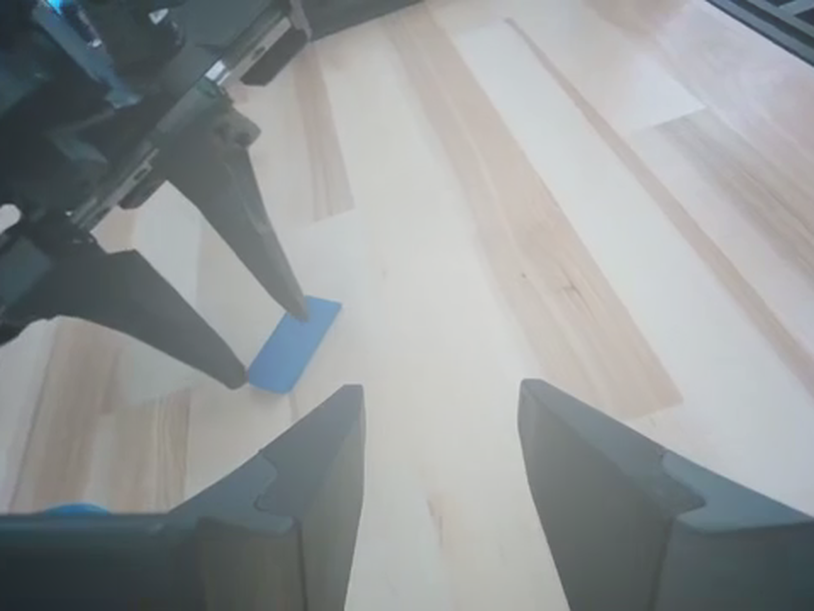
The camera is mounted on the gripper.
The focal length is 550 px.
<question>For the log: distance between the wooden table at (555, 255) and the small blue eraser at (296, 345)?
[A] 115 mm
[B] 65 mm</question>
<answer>A</answer>
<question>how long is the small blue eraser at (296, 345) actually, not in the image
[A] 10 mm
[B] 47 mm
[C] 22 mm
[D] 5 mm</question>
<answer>B</answer>
